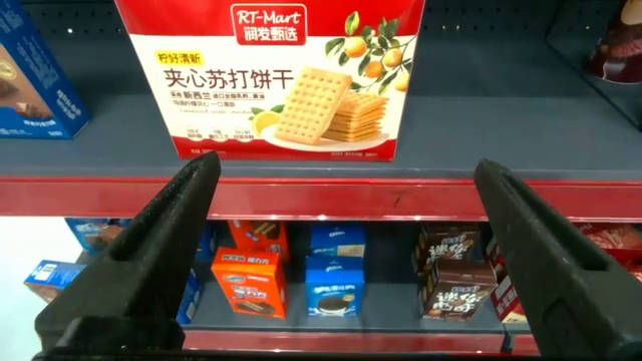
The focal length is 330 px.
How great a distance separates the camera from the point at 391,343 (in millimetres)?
630

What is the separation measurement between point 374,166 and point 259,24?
6.50 inches

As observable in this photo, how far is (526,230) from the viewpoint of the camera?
0.094 meters

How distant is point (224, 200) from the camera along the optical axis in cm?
33.3

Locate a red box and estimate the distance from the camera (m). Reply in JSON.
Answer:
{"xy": [272, 75], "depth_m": 0.273}

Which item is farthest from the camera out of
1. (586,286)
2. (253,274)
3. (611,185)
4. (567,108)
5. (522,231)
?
(253,274)

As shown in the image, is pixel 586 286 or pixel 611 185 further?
pixel 611 185

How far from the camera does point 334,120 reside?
30.3cm

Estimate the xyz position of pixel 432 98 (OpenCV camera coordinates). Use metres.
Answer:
(0.136, -0.104, 0.396)

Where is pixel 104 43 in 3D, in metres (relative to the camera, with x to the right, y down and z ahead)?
(-0.328, -0.215, 0.494)

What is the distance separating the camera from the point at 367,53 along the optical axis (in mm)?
252

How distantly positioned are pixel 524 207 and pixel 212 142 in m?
0.292

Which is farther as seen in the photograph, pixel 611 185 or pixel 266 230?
pixel 266 230

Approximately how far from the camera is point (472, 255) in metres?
0.634

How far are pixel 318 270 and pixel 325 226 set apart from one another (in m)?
0.091

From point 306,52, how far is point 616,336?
0.797 feet

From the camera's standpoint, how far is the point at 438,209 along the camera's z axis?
1.082ft

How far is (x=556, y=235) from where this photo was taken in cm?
8.9
